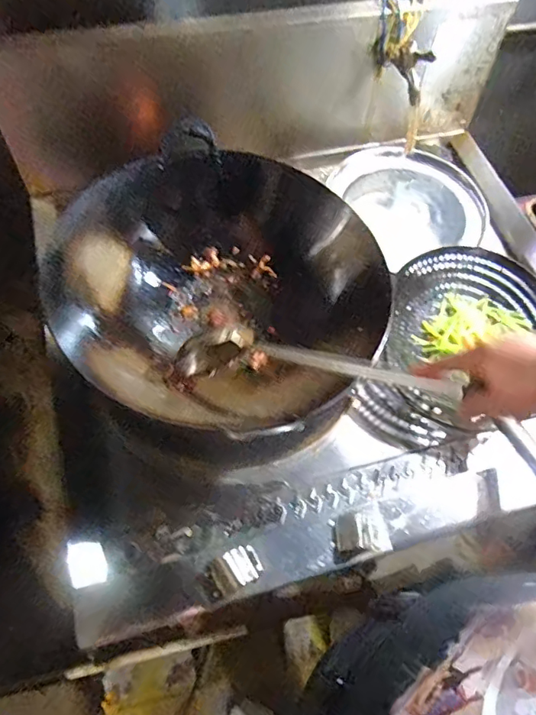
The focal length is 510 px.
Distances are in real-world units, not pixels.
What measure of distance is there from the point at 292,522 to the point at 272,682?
2.196 ft

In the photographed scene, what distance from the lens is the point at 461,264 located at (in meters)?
0.885

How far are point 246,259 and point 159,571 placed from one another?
49.9cm

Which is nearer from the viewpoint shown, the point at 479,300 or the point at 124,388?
the point at 124,388

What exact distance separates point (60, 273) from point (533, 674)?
0.670 meters

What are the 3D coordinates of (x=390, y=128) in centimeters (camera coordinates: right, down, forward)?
(25.3, -47.1, 104.7)

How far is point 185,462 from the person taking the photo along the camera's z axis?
77.6 centimetres

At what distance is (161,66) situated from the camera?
36.28 inches

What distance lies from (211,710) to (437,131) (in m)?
1.400

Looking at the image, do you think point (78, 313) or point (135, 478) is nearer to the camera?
point (78, 313)

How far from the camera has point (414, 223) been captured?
103.3cm

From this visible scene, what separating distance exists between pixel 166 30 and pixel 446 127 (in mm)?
611

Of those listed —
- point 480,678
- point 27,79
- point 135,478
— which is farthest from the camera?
point 27,79

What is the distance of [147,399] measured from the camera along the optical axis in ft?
2.209

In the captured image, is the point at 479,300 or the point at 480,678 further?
the point at 479,300

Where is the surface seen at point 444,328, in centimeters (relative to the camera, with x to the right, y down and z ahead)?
(30.4, -5.1, 87.4)

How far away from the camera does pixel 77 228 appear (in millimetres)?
735

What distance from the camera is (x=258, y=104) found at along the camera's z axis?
1005mm

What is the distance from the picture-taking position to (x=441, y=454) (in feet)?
2.601

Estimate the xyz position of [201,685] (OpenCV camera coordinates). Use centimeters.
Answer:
(-15.5, 76.8, 119.0)

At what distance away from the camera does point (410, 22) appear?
2.856 feet

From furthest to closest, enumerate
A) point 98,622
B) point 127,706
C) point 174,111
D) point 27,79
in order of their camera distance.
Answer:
point 127,706 > point 174,111 > point 27,79 > point 98,622

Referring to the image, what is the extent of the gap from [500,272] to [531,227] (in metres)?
0.223
